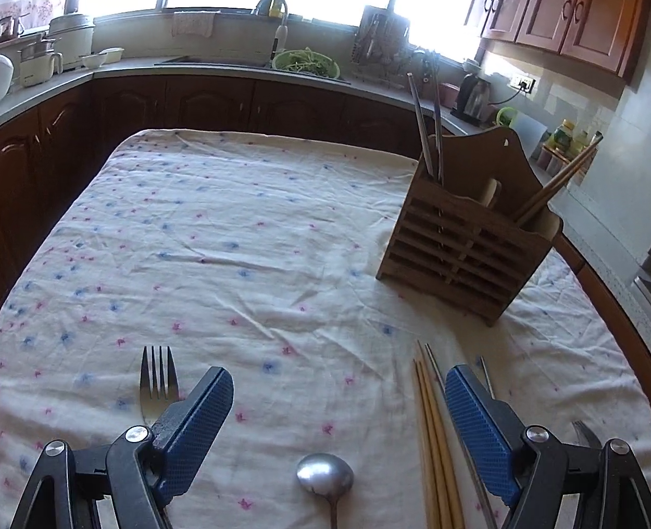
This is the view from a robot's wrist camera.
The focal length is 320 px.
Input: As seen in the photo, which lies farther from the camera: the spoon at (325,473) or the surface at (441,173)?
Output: The surface at (441,173).
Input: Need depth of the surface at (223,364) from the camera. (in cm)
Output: 21.3 cm.
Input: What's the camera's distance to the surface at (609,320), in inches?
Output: 16.2 in.
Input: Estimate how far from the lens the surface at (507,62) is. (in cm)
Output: 138.2 cm.
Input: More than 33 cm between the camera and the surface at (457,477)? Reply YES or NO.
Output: NO.
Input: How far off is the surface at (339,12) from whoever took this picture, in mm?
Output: 1382 mm.
